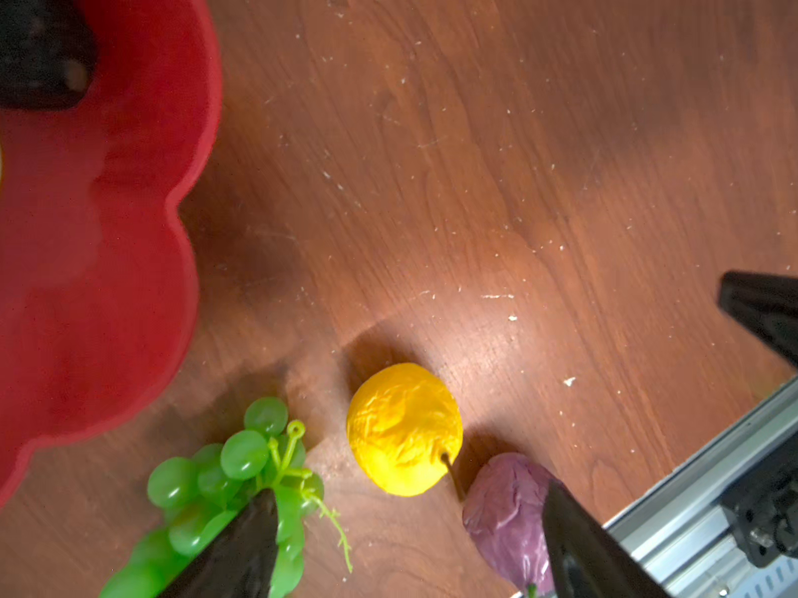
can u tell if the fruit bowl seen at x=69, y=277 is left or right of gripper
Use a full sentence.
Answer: Relative to my fingers, the fruit bowl seen at x=69, y=277 is on my left.
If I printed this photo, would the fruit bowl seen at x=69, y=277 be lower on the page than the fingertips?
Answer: No.
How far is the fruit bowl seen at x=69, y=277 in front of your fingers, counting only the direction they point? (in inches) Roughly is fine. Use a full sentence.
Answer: Along the tool axis, the fruit bowl seen at x=69, y=277 sits beyond the tool tip by 3 inches.
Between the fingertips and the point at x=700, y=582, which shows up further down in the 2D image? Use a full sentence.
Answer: The point at x=700, y=582 is further down in the 2D image.
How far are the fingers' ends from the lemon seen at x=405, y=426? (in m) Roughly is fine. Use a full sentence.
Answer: The gap between the jaw tips and the lemon seen at x=405, y=426 is about 0.05 metres.
